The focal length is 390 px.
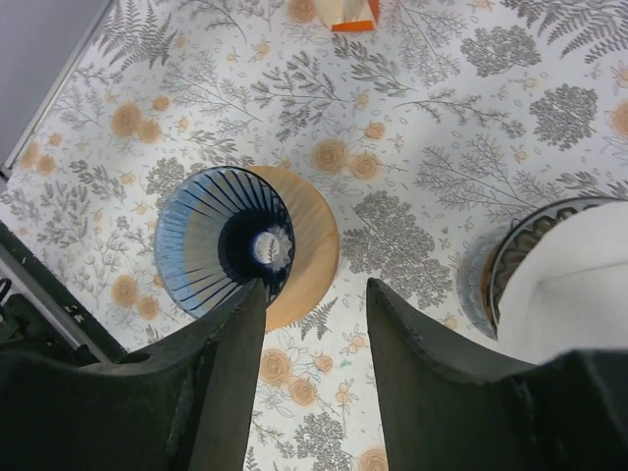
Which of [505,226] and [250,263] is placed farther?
[505,226]

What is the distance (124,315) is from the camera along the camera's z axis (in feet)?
1.56

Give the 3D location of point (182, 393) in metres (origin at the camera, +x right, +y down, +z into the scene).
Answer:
(-0.022, 0.025, 0.062)

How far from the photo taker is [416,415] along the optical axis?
77mm

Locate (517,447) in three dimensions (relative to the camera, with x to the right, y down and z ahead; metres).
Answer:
(0.023, 0.024, 0.045)

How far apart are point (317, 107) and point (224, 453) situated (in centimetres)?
39.3

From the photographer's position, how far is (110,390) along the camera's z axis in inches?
1.72

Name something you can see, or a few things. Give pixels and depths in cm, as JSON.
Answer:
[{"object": "dripper", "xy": [224, 235], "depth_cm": 28.5}]

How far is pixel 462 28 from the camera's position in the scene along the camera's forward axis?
39.2 centimetres

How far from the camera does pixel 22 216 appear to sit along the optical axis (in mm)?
533

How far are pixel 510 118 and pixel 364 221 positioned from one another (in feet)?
0.57

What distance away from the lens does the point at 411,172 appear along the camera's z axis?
39.6 cm

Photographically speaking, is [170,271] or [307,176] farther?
[307,176]

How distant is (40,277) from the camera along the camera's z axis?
0.52 m

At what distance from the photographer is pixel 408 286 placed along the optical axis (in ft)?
1.28

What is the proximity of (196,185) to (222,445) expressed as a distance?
185 mm

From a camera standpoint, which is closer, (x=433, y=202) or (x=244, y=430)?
(x=244, y=430)

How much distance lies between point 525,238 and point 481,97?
222mm
